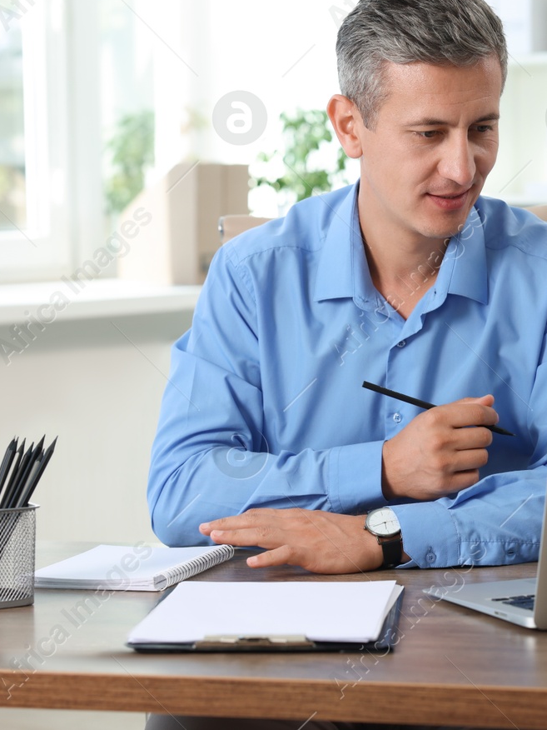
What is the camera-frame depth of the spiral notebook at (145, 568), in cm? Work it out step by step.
Edges: (35, 586), (233, 547)
Physical size parallel to the image plane ≈ 21.3 cm
Size in pixels = sqrt((233 - 35)^2 + (586 - 547)^2) = 202 px
Focal length ≈ 1260 px
Distance from the camera = focal length * physical size / size in pixels = 1260 * 21.3 / 202 = 132.9 cm
